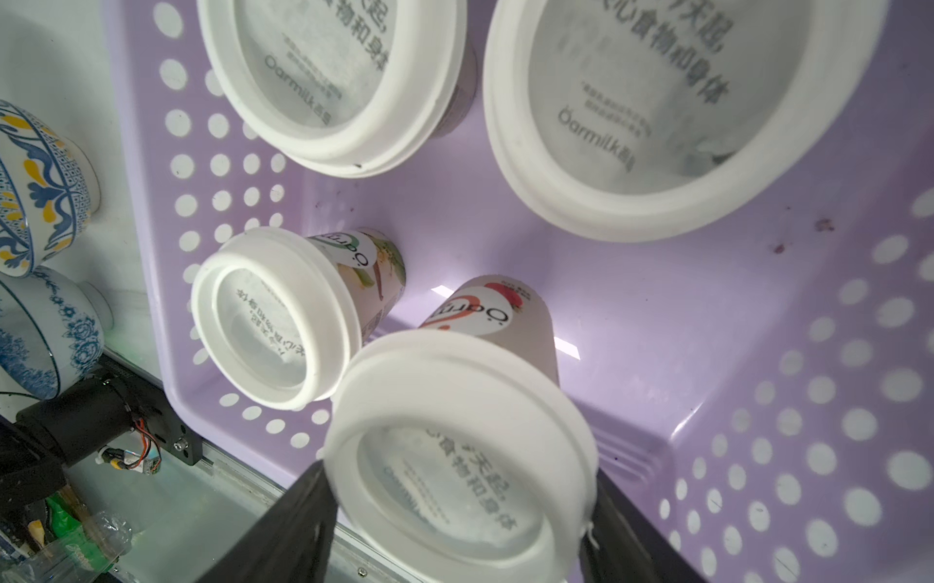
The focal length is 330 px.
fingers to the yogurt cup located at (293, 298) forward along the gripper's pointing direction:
1.4 in
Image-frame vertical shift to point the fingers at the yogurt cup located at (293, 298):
up
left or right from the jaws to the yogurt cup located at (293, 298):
left
